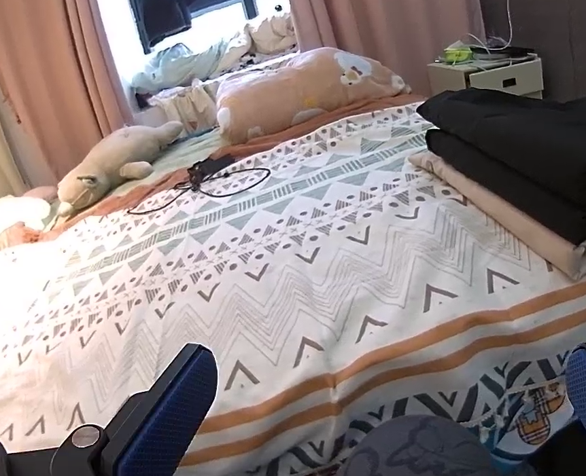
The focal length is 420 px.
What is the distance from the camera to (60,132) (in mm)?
1744

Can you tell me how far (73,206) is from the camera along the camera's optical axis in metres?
1.404

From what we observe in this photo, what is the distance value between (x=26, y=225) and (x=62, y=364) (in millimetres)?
1042

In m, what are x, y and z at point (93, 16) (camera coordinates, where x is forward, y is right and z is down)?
(1.543, -0.954, -0.951)

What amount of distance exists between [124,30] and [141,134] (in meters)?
0.730

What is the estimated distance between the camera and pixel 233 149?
123.9cm

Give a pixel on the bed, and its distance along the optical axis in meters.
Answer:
(275, 263), 0.600 meters

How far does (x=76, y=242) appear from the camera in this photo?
105.1 cm

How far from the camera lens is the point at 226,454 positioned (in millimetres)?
387

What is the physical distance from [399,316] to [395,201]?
0.867ft

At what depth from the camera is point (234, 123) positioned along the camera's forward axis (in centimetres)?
132.7

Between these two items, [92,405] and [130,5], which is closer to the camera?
[92,405]

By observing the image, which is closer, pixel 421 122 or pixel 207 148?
pixel 421 122

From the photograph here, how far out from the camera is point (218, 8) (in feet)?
7.877

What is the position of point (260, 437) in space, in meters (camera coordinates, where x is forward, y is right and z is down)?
(0.387, -0.041, 0.198)

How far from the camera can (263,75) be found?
1404 mm

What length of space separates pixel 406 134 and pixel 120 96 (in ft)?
4.671

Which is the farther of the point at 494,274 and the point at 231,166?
the point at 231,166
